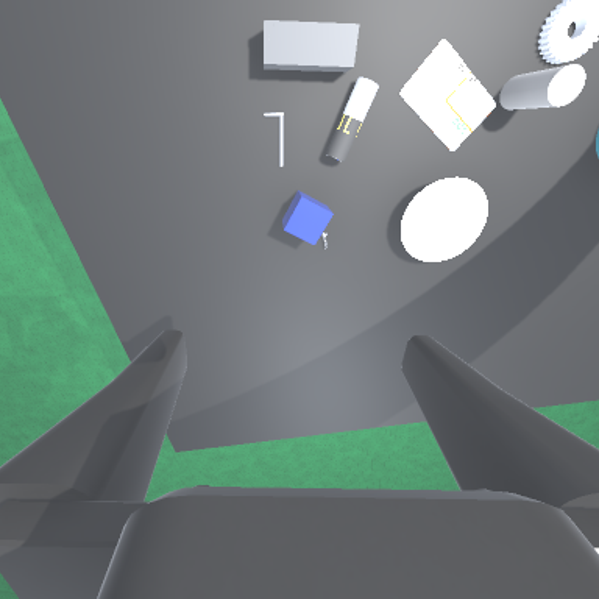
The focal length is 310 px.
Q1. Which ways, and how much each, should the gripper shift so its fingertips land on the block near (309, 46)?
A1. right by 2.6 centimetres, up by 13.3 centimetres, forward by 25.1 centimetres

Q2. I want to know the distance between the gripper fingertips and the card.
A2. 34.4 centimetres

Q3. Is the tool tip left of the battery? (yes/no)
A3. yes

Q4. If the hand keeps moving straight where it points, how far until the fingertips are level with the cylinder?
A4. 23.0 centimetres

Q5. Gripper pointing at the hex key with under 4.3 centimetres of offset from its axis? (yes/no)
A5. no

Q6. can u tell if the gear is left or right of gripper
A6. right

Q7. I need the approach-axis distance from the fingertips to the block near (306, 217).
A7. 24.8 centimetres

